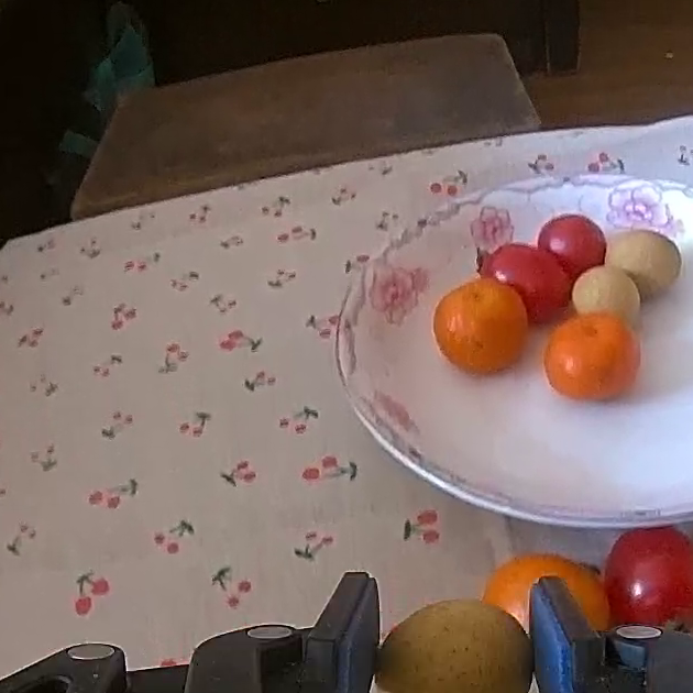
I'm about to grab the tangerine at [476, 320]. How wide is it?

Around 3.4 cm.

For this image, determine the depth of the yellow fruit at [452, 672].

Around 13.6 cm.

Work out how far the red tomato at [655, 573] is from the camera's viewpoint.

Around 22.0 cm.

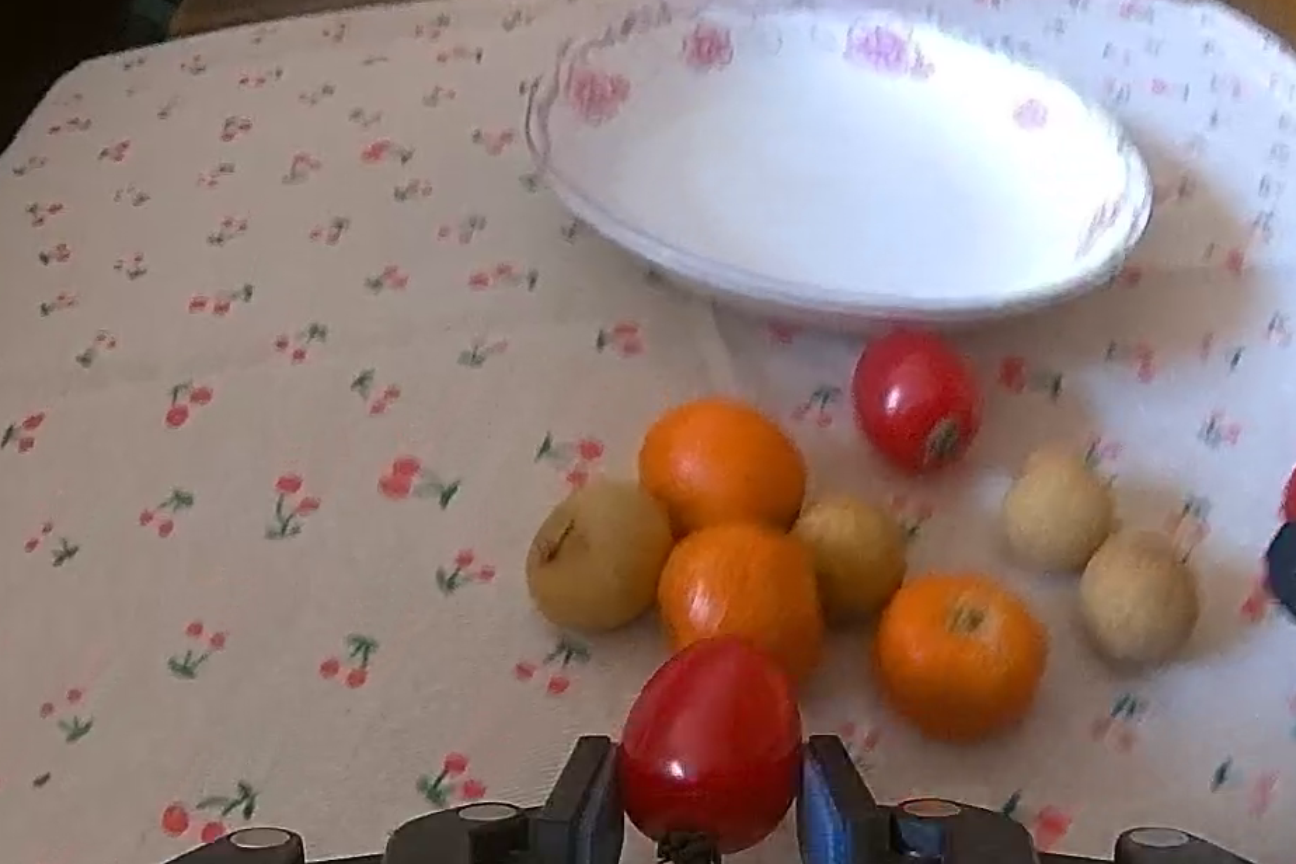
I'm about to grab the oval red tomato at [918, 407]. How wide is it?

Around 2.9 cm.

For this image, determine the depth of the oval red tomato at [918, 407].

Around 23.3 cm.

Work out how far the white floral plate at [825, 167] is from the camera's viewpoint.

Around 32.5 cm.

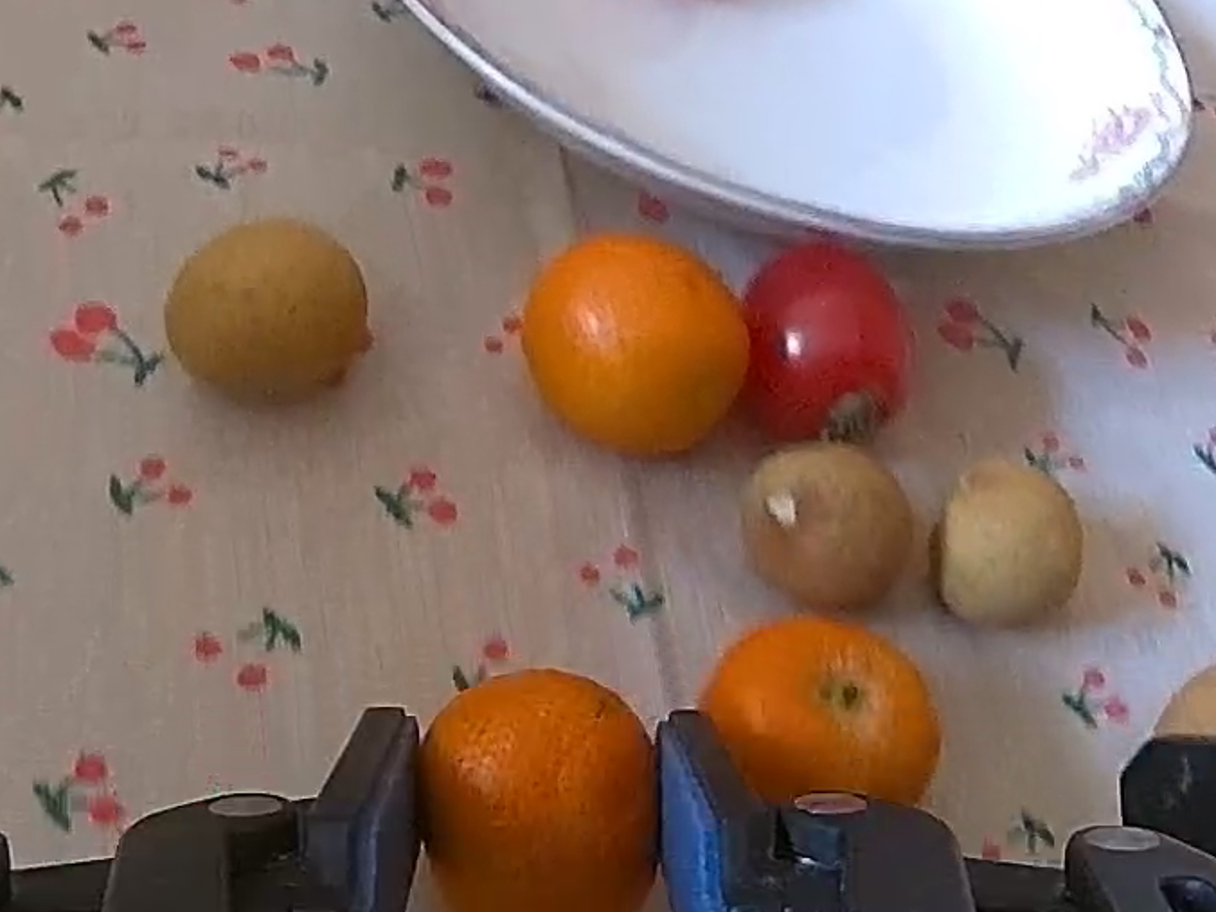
I'm about to grab the beige round fruit at [265, 312]. How wide is it?

Around 3.1 cm.

For this image, determine the depth of the red tomato at [824, 319].

Around 21.3 cm.

Work out how far the white flowered plate at [925, 51] is from the camera's viewpoint.

Around 29.9 cm.

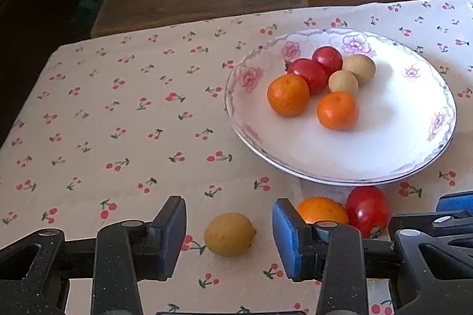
I'm about to grab the small orange at [288, 92]. How wide is it?

Around 3.4 cm.

For this image, determine the depth of the flowered white plate at [405, 127].

Around 29.2 cm.

Work out how far the red tomato at [367, 205] is from the camera's viewpoint.

Around 22.6 cm.

